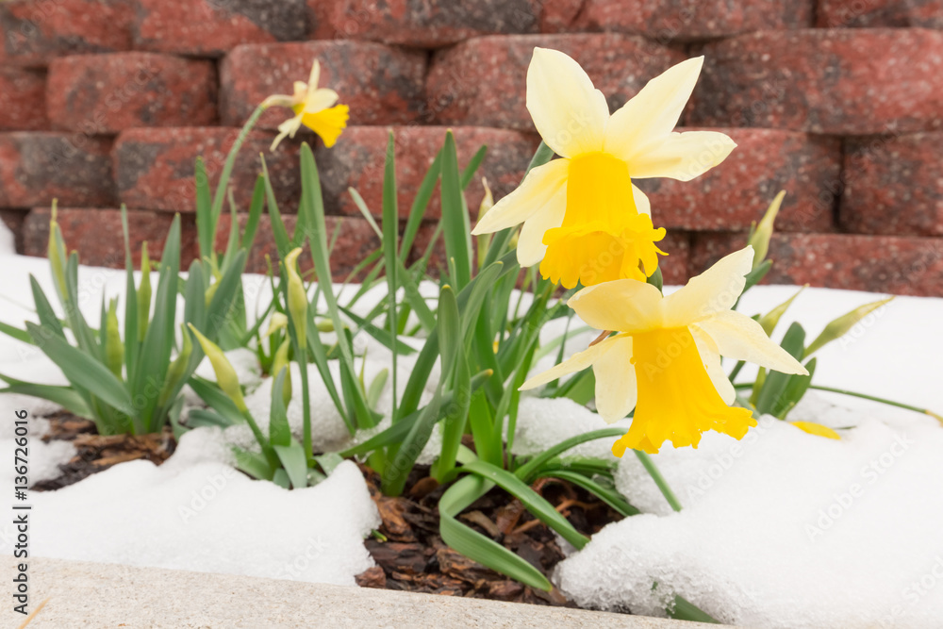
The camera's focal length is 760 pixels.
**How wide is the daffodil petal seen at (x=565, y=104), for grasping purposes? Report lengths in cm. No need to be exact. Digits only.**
2

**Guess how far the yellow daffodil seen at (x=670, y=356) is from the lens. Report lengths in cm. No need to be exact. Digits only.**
24

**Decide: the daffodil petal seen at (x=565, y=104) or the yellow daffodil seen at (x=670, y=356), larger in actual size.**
yellow daffodil

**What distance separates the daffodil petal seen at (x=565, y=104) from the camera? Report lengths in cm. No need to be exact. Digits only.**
24

